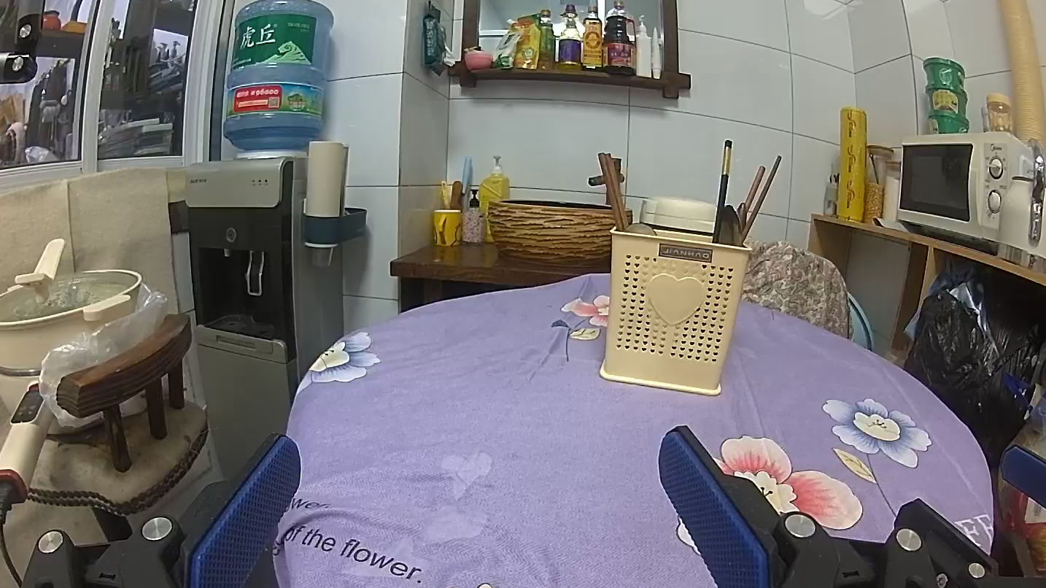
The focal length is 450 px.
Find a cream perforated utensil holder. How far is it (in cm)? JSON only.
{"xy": [675, 295], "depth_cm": 40.6}
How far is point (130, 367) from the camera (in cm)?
37.4
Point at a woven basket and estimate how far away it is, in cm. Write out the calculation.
Location: (557, 233)
Edge pixels: (547, 262), (551, 202)
Size in pixels = √((551 − 547)² + (262 − 202)²) = 60 px
Real size ≈ 14.2 cm
Depth = focal length × real size / size in pixels = 450 × 14.2 / 60 = 106.5 cm
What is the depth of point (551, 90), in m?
1.32
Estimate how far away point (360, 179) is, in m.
1.11
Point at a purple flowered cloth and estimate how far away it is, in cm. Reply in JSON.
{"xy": [492, 584], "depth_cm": 20.4}
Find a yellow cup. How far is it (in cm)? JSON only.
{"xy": [448, 222], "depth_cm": 131.6}
